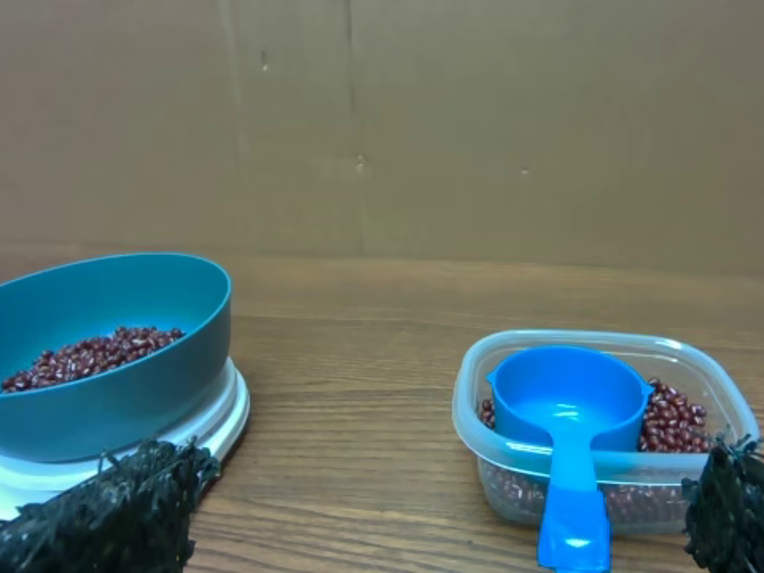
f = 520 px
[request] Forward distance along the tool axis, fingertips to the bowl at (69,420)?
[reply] approximately 13.3cm
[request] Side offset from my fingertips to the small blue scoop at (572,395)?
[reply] right 7.7cm
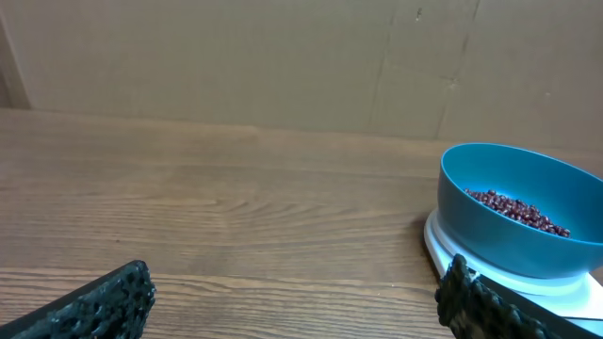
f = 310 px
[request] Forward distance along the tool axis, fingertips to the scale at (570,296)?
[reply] approximately 12.8cm
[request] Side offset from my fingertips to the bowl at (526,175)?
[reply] right 26.7cm
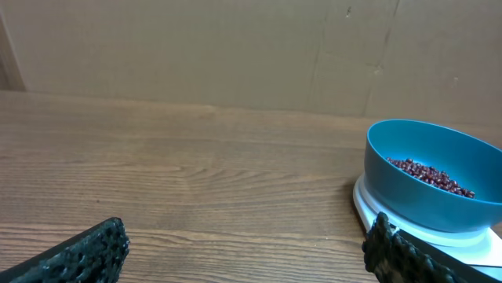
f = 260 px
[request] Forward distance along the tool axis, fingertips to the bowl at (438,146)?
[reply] approximately 25.2cm
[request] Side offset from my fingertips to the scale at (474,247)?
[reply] right 24.5cm
